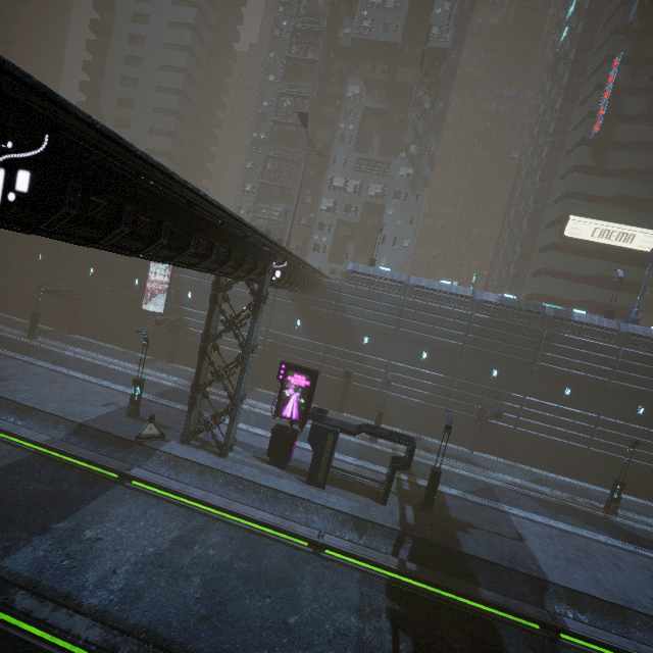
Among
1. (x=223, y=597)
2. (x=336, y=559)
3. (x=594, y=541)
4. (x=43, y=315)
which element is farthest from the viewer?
(x=43, y=315)

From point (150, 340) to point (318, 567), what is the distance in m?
28.6

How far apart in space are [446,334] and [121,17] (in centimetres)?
6451

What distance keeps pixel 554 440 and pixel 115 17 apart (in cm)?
7787

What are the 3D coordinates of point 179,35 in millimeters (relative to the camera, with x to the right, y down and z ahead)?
(-21153, -41793, 46844)

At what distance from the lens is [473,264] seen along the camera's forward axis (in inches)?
2625

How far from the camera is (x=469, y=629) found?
42.2 ft

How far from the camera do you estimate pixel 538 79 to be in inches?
2435

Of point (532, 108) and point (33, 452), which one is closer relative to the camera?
point (33, 452)

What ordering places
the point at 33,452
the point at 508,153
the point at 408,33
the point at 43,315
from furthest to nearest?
the point at 508,153
the point at 408,33
the point at 43,315
the point at 33,452

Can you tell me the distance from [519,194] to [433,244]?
1758 cm

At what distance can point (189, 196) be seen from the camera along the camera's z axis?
9.32m

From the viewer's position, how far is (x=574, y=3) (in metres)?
43.2

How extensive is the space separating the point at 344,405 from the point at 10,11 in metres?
78.6

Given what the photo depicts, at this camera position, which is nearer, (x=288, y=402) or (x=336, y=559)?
(x=336, y=559)

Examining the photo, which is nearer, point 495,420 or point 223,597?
point 223,597

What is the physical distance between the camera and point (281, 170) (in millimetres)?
43062

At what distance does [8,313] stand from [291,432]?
39.3 metres

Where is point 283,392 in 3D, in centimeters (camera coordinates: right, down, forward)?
(-251, 381, 1889)

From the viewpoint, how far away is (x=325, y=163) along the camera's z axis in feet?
146

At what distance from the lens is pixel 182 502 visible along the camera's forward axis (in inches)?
616

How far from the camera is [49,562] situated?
11508mm

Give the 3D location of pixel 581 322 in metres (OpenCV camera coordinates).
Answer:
(21.77, -0.31, 27.92)
